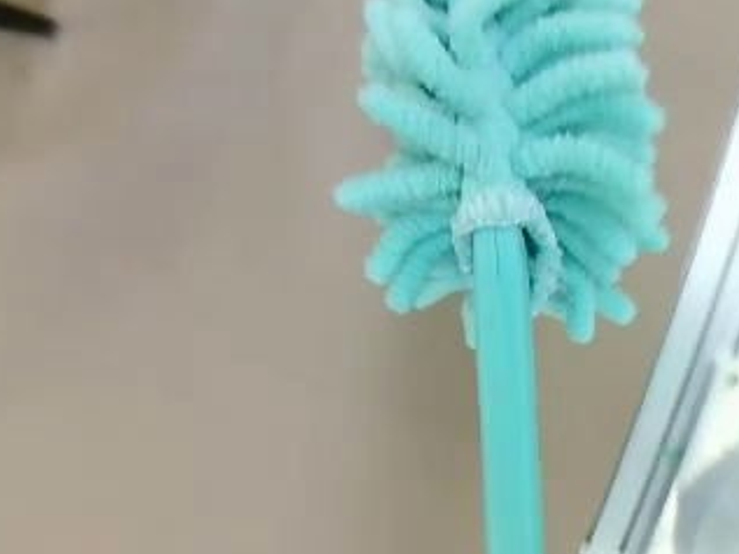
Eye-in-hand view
Which has more distance from the camera: point <441, 368> or point <493, 313>? Format: JSON
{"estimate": "point <441, 368>"}

I'm checking: point <248, 501> further than 1.1 metres from the camera? Format: JSON
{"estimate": false}

What's the camera's distance to point <297, 508>, in meters? Format: JSON
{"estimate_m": 0.493}

What is the depth value of point <24, 334>, in meters? Format: JSON
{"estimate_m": 0.494}

What's the 3D distance point <297, 508> to point <248, 501>, in meters? Format: JSON
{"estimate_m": 0.030}

Estimate depth: point <392, 552>. Report lengths in meters. Format: JSON
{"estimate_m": 0.491}

Estimate, in the real 3D scene, the distance from point <308, 359> to point <24, 334>. Report lengths in meters. Format: JSON
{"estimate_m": 0.180}

